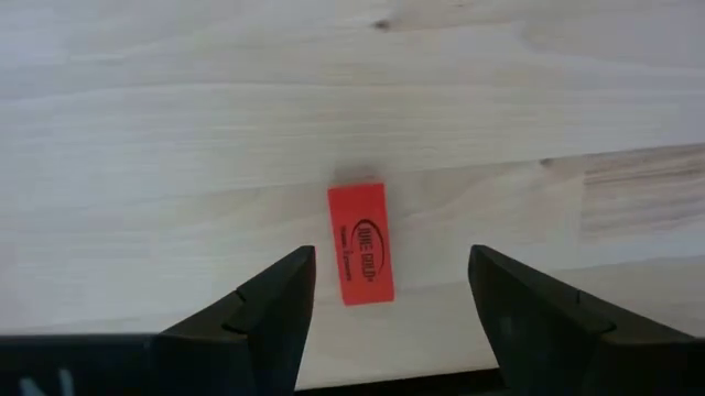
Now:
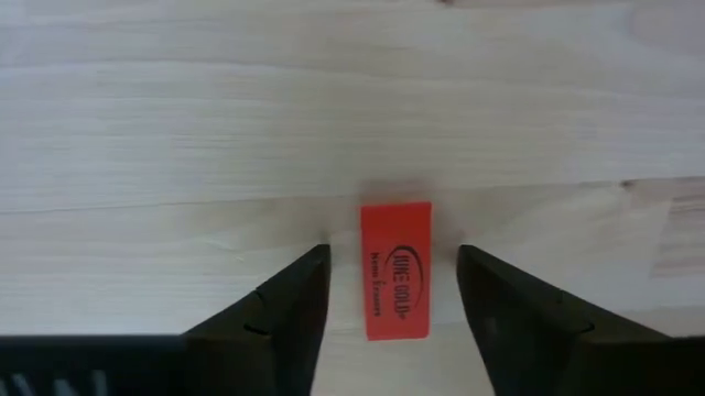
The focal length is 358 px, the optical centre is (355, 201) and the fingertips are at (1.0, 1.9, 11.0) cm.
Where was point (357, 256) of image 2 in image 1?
[328, 232]
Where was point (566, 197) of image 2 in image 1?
[495, 175]
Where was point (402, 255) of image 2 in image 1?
[365, 228]
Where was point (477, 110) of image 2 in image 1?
[413, 109]
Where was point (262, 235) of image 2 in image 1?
[250, 219]
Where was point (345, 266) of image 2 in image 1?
[320, 242]
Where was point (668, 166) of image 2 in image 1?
[581, 147]
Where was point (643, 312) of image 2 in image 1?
[576, 271]
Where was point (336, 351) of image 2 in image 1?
[320, 316]
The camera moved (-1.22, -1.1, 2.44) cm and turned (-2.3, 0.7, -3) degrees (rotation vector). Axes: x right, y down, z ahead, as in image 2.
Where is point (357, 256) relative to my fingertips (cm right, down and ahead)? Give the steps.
Match in image 1: (328, 232)
Lens distortion: small
Without the rotation = (328, 232) rotated by (2.3, -0.7, 3) degrees = (322, 216)
Disparity in y = 216 - 256 = -40 px
Pixels from centre = 216 - 201 = 15 px
Depth = (focal length * move down - pixels from centre * move ahead) / disparity = (358 * (-1.1) - 15 * 2.44) / (-40) = (-393.8 - 36.6) / (-40) = -430.4 / (-40) = 10.8 cm
Right of the camera = (x - centre x) * depth / focal length = (357 - 355) * 10.8 / 358 = 0.1 cm
Down from the camera = (y - centre y) * depth / focal length = (256 - 201) * 10.8 / 358 = 1.7 cm
From the fingertips = (right, down, depth) - fingertips = (0.1, 1.7, 10.8) - (1.0, 1.9, 11.0) = (-0.9, -0.2, -0.2) cm
Between the fingers? yes
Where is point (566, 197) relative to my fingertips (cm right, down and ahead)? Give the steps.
Match in image 1: (495, 175)
Lens distortion: small
Without the rotation = (495, 175) rotated by (2.3, -0.7, 3) degrees = (492, 168)
Disparity in x = 492 - 566 = -74 px
Pixels from centre = 492 - 355 = 137 px
Depth = (focal length * move right - pixels from centre * move ahead) / disparity = (358 * (-1.22) - 137 * 2.44) / (-74) = (-436.76 - 334.28) / (-74) = -771.04 / (-74) = 10.4 cm
Right of the camera = (x - centre x) * depth / focal length = (566 - 355) * 10.4 / 358 = 6.1 cm
Down from the camera = (y - centre y) * depth / focal length = (197 - 201) * 10.4 / 358 = -0.1 cm
From the fingertips = (right, down, depth) - fingertips = (6.1, -0.1, 10.4) - (1.0, 1.9, 11.0) = (5.1, -2.0, -0.6) cm
Between the fingers? no
